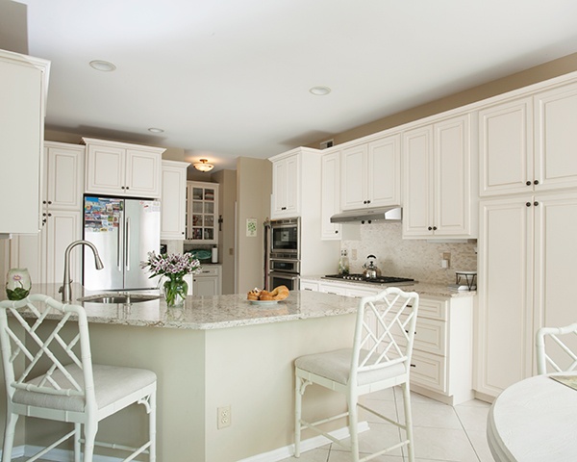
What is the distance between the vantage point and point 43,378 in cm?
169

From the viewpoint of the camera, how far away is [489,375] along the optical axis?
3.11 metres

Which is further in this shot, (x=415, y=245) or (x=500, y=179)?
(x=415, y=245)

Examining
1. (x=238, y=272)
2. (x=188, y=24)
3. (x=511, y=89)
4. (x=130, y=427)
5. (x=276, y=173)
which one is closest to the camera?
(x=130, y=427)

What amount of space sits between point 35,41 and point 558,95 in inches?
143

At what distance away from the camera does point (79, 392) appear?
1.63 m

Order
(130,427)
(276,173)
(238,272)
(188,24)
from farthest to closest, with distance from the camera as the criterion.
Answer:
1. (238,272)
2. (276,173)
3. (188,24)
4. (130,427)

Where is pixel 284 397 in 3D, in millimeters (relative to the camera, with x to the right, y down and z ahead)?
(-25, 967, 2352)

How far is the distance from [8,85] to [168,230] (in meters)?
3.16

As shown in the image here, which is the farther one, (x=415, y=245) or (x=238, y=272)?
(x=238, y=272)

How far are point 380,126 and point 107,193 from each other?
10.8 feet

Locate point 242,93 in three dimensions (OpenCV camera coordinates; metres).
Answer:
(-0.43, -1.30, 3.83)

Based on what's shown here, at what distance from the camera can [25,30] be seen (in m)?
2.68

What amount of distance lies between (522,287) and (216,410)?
7.48 ft

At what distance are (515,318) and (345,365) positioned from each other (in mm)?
1604

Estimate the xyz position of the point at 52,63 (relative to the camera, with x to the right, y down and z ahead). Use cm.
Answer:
(-186, -132, 318)

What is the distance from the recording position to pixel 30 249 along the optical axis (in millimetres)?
4398

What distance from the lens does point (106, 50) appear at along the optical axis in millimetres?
2977

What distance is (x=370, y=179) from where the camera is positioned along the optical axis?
4.29 metres

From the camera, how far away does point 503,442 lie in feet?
3.26

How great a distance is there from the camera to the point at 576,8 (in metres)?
2.41

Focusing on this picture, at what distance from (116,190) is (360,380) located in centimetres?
389
